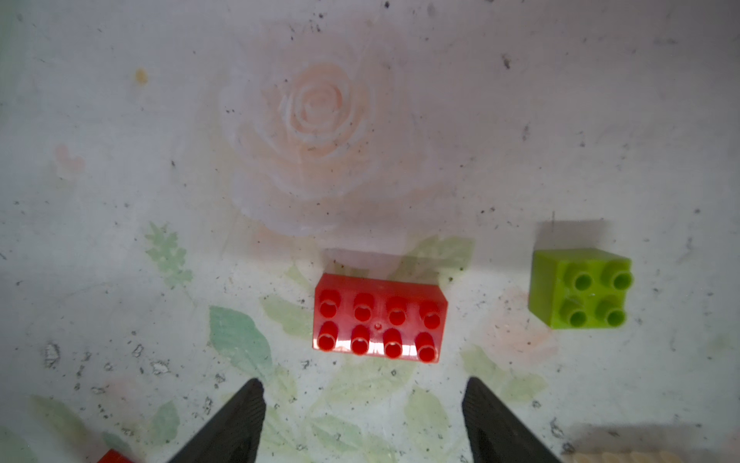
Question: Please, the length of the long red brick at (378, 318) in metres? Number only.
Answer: 0.063

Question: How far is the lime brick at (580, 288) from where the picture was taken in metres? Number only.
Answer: 0.116

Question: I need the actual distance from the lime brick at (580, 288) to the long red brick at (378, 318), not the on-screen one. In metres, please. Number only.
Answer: 0.092

